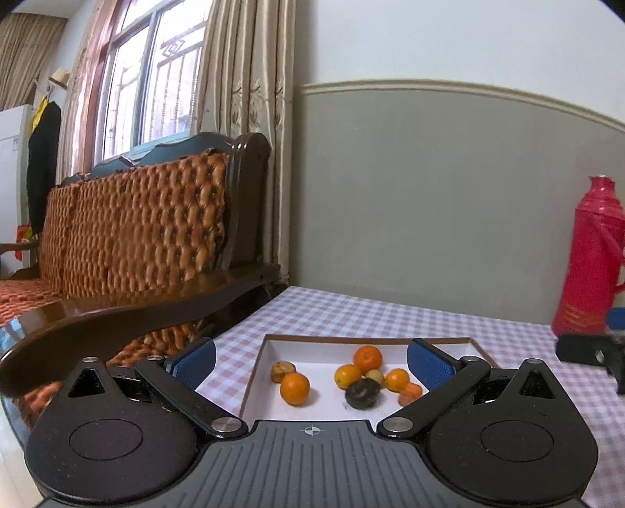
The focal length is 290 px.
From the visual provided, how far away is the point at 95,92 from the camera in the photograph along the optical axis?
119.6 centimetres

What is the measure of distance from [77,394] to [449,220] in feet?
2.312

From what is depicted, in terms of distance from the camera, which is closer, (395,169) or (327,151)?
(395,169)

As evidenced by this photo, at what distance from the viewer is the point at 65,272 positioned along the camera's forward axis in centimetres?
94.2

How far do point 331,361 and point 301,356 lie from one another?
4.4cm

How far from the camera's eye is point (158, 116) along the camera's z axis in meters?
1.167

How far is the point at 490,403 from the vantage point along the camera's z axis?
2.44 inches

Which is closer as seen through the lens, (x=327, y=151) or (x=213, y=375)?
(x=213, y=375)

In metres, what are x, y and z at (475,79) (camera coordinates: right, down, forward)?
(0.406, -0.472, 0.524)

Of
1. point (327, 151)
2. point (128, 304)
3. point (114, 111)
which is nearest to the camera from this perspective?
point (128, 304)

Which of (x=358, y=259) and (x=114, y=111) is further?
(x=114, y=111)

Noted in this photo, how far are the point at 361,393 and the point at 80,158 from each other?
1.865 metres

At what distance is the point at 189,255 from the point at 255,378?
42.5 centimetres

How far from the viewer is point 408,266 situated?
68.9 centimetres

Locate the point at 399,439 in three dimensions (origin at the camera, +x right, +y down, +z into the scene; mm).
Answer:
(20, 39, 56)

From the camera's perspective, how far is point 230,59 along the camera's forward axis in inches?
25.93

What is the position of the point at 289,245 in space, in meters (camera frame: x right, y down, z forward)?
(-0.063, -0.067, 0.807)

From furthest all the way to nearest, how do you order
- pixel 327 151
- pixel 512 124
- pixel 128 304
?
pixel 327 151 → pixel 512 124 → pixel 128 304

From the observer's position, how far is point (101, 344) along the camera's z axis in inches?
11.42

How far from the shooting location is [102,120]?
1.294 metres

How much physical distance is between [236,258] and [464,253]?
537 millimetres

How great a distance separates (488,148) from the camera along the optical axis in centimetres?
54.7

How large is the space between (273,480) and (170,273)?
712 millimetres
